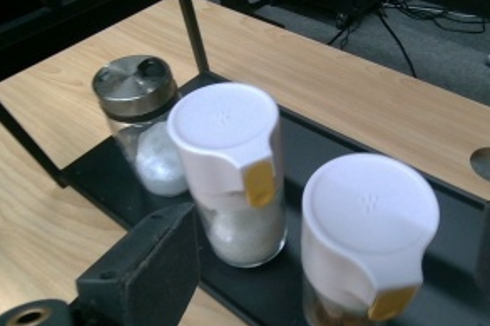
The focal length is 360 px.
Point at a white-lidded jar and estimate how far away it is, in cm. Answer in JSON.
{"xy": [224, 121], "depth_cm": 19.4}
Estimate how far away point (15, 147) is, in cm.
38.3
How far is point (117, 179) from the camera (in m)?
0.34
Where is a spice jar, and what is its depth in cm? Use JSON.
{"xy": [134, 84], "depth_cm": 25.0}
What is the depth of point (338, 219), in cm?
15.4
